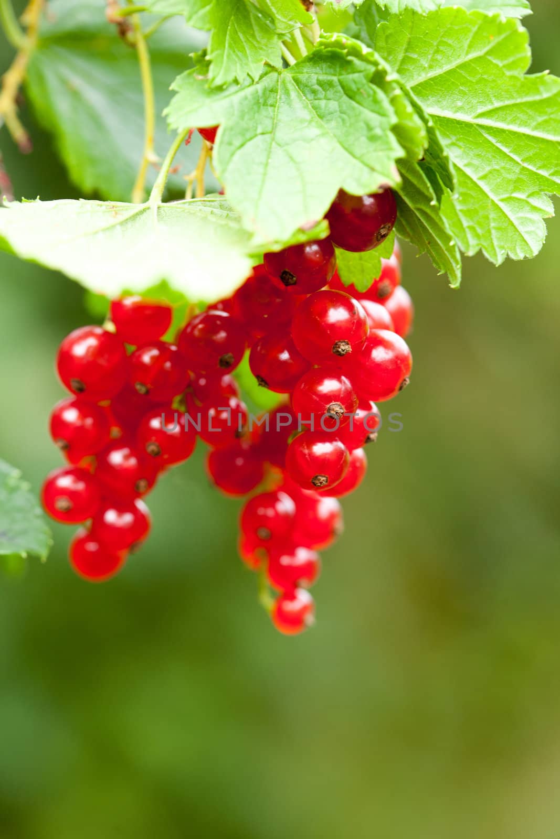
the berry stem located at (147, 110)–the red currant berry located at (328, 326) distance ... 5.4 cm
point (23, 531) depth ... 15.4 cm
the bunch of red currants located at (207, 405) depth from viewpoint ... 15.1 cm
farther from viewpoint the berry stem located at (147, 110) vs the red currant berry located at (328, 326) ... The berry stem
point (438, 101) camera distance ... 13.4 cm
